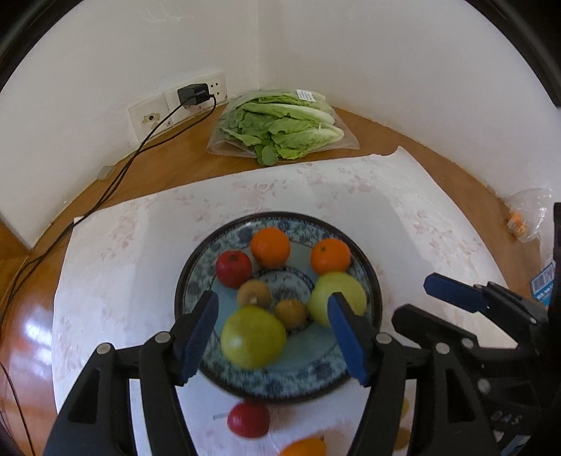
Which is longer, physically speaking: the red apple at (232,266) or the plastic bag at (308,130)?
the plastic bag
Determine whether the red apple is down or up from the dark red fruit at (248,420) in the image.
up
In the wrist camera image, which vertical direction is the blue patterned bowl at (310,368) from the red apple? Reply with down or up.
down
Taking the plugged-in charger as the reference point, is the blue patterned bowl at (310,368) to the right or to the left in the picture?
right
